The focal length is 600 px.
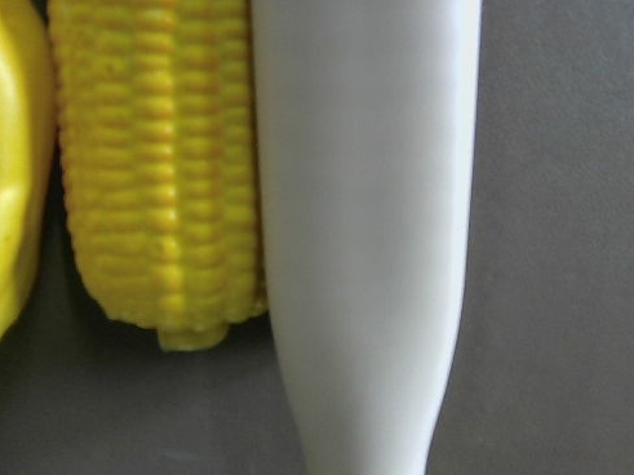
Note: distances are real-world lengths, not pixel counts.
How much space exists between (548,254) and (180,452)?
12.4 cm

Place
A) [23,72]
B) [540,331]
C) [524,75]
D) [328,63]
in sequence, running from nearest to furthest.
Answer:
[328,63] → [23,72] → [524,75] → [540,331]

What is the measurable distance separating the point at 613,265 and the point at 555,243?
0.064 feet

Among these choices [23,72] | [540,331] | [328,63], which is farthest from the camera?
[540,331]

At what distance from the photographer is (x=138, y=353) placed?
17.1cm

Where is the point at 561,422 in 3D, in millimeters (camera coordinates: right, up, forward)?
(76, -58, 190)

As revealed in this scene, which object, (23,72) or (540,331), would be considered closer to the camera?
(23,72)

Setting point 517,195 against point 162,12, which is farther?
point 517,195

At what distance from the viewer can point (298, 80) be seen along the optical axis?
0.340 feet

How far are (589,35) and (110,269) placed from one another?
0.445 ft

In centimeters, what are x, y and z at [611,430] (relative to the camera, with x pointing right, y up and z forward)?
(9.3, -6.1, 19.2)

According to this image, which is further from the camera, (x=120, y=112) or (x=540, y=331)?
(x=540, y=331)

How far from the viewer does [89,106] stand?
0.400 ft

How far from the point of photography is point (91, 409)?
17.4 cm

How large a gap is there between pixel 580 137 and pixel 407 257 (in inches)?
3.53

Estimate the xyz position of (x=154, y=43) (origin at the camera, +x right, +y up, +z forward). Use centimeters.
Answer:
(-3.2, 3.8, 11.6)

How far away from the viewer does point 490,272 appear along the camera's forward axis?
175 millimetres

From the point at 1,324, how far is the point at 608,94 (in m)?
0.167

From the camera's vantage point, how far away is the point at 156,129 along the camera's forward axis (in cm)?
12.0

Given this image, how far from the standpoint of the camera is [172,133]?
120 millimetres

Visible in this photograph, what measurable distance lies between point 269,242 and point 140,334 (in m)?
0.074

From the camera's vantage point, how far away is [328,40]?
10.0 centimetres

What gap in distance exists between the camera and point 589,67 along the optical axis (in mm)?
162
